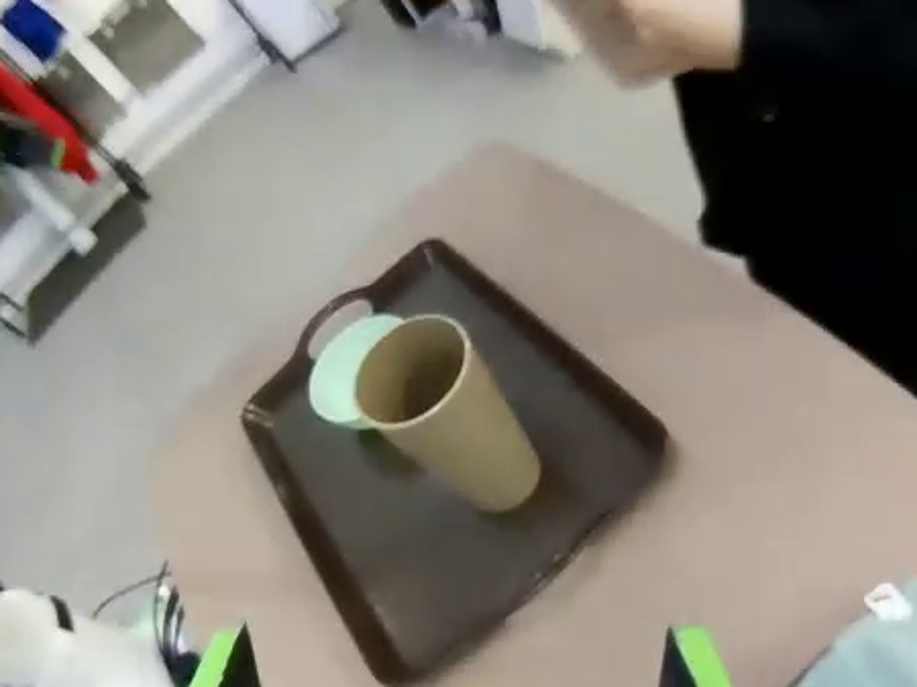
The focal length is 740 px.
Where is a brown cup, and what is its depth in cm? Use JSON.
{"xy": [447, 435], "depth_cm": 46.9}
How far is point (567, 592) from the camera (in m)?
0.53
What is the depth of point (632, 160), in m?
2.03
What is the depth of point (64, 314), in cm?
340.4
